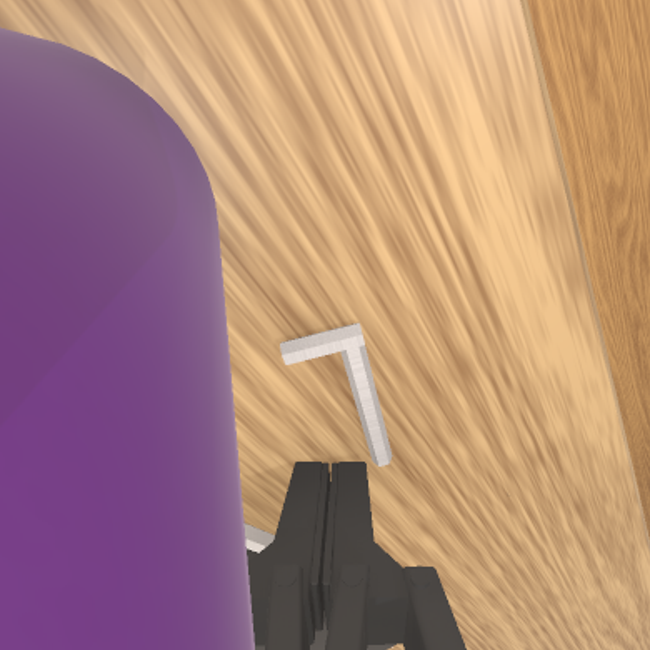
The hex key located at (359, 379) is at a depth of 11 cm.
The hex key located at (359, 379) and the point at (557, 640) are 24 cm apart.
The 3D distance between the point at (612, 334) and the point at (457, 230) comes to 151 cm.
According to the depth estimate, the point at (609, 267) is 120 cm from the camera.
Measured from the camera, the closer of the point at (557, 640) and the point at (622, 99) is the point at (557, 640).
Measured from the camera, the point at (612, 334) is 133 cm away.
